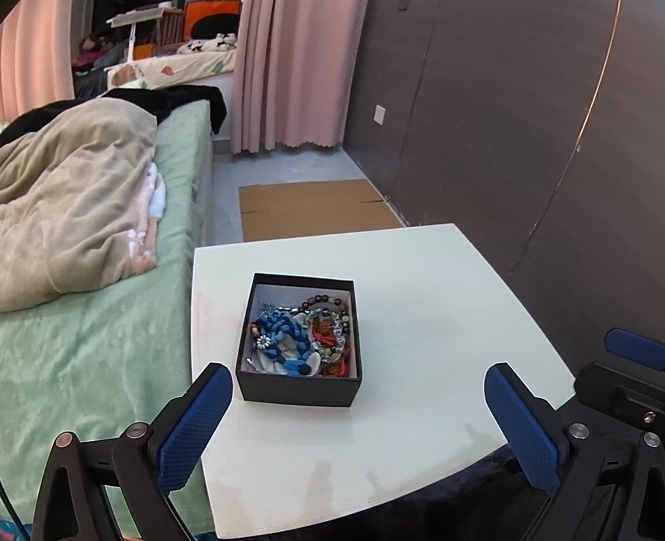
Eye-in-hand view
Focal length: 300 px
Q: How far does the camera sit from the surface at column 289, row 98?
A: About 148.4 cm from the camera.
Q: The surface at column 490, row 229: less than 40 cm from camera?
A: no
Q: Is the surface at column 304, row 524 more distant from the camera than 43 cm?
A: no
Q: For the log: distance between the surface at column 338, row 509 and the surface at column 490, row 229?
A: Looks like 86.3 cm.
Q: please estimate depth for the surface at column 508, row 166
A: Depth: 72.5 cm.
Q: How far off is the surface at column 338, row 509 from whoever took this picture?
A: Close to 19.3 cm.
